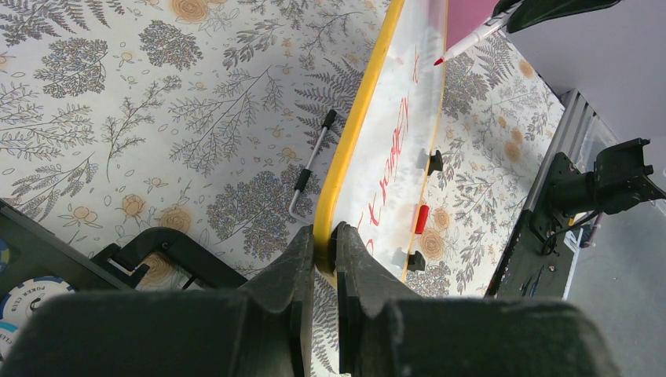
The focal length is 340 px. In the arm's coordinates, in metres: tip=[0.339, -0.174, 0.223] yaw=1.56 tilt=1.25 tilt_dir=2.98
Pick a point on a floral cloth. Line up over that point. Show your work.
Floral cloth: at (170, 96)
Going straight down, the gripper lands at: (241, 277)
Error right in the image ≈ -0.092 m
Error up in the image ≈ 0.177 m
Image right, in the arm's axes = (cos(yaw), sin(yaw)) = (cos(1.56), sin(1.56)) = (0.011, 1.000)
Image up, in the arm's axes = (-sin(yaw), cos(yaw)) = (-1.000, 0.011)
Move = error right · image right + error up · image up = -0.092 · (0.011, 1.000) + 0.177 · (-1.000, 0.011) = (-0.178, -0.090) m
New position = tip + move = (0.339, -0.174) + (-0.178, -0.090) = (0.161, -0.264) m
Length of the move = √((-0.178)² + (-0.090)²) = 0.199 m
Lined up already (within 0.02 m)? 0.199 ≥ 0.02, so no
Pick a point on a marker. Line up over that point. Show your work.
Marker: at (495, 23)
Going straight down, the gripper lands at: (241, 277)
Error right in the image ≈ 0.125 m
Error up in the image ≈ 0.166 m
Image right, in the arm's axes = (cos(yaw), sin(yaw)) = (cos(1.56), sin(1.56)) = (0.011, 1.000)
Image up, in the arm's axes = (-sin(yaw), cos(yaw)) = (-1.000, 0.011)
Move = error right · image right + error up · image up = 0.125 · (0.011, 1.000) + 0.166 · (-1.000, 0.011) = (-0.165, 0.127) m
New position = tip + move = (0.339, -0.174) + (-0.165, 0.127) = (0.174, -0.047) m
Length of the move = √((-0.165)² + 0.127²) = 0.208 m
Lined up already (within 0.02 m)? 0.208 ≥ 0.02, so no
